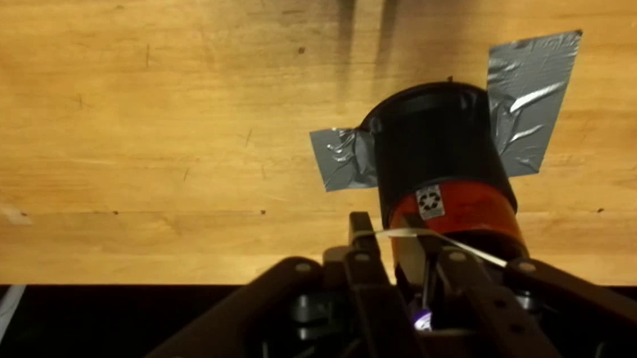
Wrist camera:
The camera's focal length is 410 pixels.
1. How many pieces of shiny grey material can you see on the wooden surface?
Two pieces
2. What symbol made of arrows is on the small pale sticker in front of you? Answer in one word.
Recycling
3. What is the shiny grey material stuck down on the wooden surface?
It is duct tape.
4. Give the depth of point x=334, y=239 relative to the camera. Answer in inches. Digits only.
17
5. Using depth, how far is point x=615, y=153 from the spot at pixel x=469, y=207? Answer in inches. Digits only.
7
6. Give me the range from the camera to the spot at pixel x=469, y=207. Answer in inches. Digits only.
9
